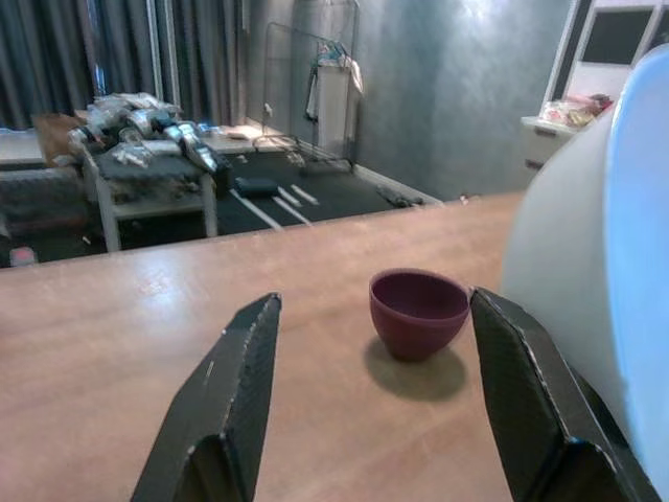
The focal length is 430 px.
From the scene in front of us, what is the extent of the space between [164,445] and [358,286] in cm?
47.0

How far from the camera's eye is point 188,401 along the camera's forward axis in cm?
7.1

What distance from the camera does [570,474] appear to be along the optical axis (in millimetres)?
66

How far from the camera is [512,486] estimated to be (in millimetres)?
78

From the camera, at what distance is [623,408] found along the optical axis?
84 mm

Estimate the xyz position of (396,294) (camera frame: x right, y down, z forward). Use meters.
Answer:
(0.059, 0.046, 0.433)

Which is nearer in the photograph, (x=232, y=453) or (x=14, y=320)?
(x=232, y=453)

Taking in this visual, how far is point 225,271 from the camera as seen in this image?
1.725 ft

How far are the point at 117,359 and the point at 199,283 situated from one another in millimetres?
144

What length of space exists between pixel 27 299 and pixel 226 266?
0.208m

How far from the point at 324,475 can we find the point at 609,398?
24.1 cm

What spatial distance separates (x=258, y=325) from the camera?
90mm

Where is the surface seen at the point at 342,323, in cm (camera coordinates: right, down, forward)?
(0.4, 7.9, 44.9)

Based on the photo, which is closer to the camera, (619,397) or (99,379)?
(619,397)

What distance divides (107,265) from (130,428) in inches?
10.28

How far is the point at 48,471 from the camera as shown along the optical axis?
262 millimetres

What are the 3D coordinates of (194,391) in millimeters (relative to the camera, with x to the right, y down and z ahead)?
(-25, 25, 73)

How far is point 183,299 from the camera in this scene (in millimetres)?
458

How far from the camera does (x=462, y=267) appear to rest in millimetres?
613

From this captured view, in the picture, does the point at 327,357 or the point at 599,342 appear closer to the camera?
the point at 599,342

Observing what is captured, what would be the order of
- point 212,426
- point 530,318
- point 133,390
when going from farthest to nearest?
point 133,390 > point 530,318 > point 212,426

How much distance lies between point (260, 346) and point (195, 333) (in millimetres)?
347

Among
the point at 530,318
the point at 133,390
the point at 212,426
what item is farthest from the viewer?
the point at 133,390
